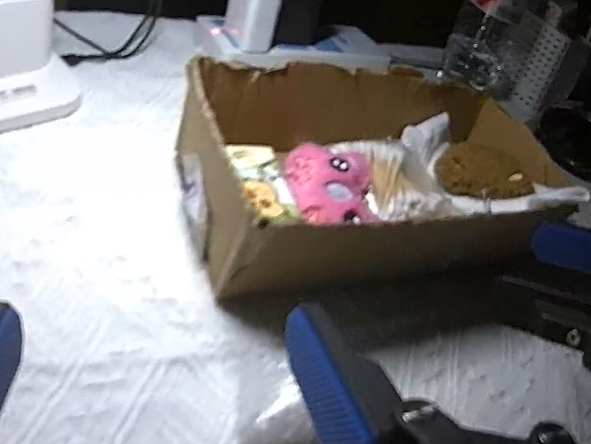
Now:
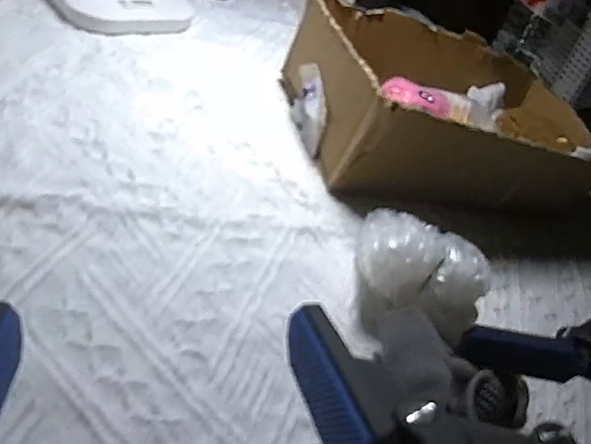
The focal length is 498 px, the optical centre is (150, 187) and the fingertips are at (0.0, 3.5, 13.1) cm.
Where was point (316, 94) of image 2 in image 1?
[196, 191]
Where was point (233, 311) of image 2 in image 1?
out of view
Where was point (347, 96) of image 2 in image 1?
[224, 200]
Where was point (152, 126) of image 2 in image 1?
[15, 253]
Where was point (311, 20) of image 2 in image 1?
[191, 99]
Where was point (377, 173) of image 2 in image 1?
[268, 279]
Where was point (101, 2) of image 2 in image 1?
out of view
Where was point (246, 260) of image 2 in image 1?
[103, 408]
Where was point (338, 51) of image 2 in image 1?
[211, 146]
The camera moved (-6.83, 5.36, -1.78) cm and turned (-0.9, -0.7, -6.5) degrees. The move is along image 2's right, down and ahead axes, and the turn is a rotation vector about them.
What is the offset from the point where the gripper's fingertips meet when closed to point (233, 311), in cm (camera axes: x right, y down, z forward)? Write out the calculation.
In image 1: out of view, so can't triangulate
Estimated depth ≈ 18.9 cm
Right of the camera ≈ 3.3 cm
Down from the camera ≈ 4.9 cm
From the fingertips = (right, down, depth) - fingertips = (3.3, 4.9, 18.9) - (0.0, 3.5, 13.1) = (3.3, 1.4, 5.8) cm
Would closing now pinch that exact spot? no
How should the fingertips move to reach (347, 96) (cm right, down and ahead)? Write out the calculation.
In image 1: (224, 200)
Lens distortion: too large to triangulate
Estimated depth ≈ 24.4 cm
Right of the camera ≈ 10.4 cm
Down from the camera ≈ -4.8 cm
From the fingertips = (right, down, depth) - fingertips = (10.4, -4.8, 24.4) - (0.0, 3.5, 13.1) = (10.4, -8.3, 11.3) cm
Would closing now pinch that exact spot? no
